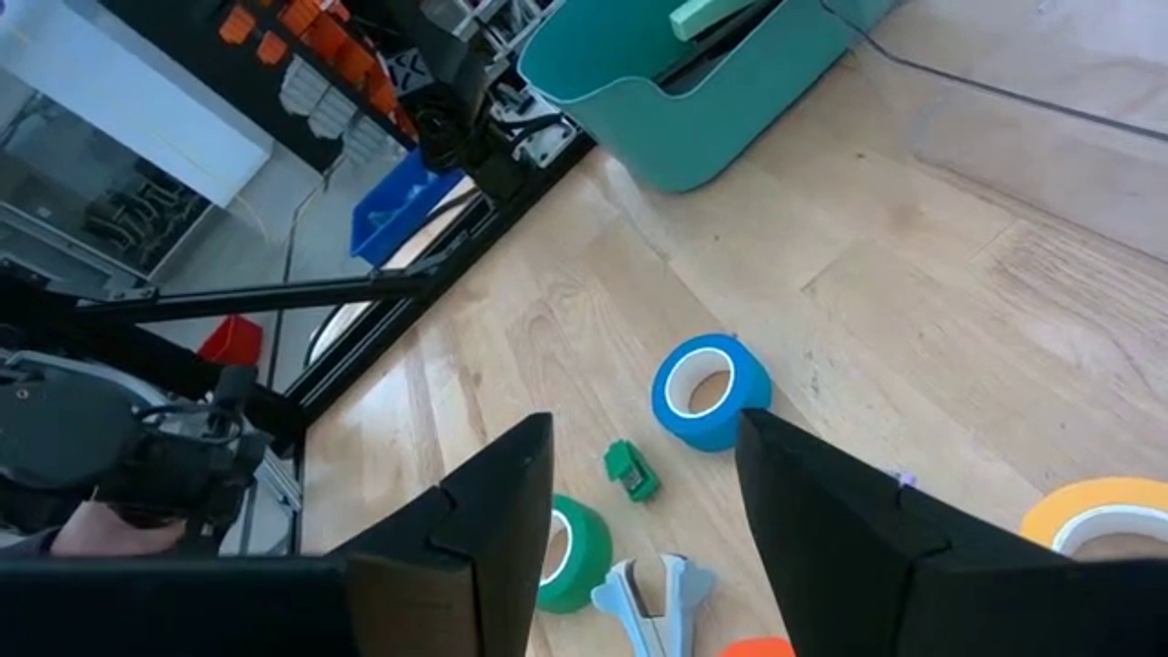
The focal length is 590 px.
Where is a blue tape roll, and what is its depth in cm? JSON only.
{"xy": [712, 354], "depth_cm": 33.5}
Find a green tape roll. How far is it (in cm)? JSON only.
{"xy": [577, 559], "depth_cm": 31.7}
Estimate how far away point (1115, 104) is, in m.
0.287
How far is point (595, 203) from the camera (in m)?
0.533
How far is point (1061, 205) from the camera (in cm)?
27.8
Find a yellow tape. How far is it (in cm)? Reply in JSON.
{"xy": [1117, 504], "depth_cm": 19.4}
